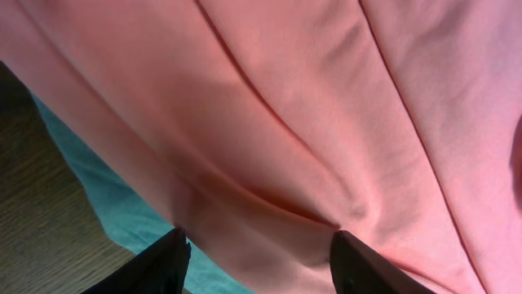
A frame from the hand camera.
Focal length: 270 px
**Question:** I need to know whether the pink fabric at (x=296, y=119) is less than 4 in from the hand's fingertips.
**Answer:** Yep

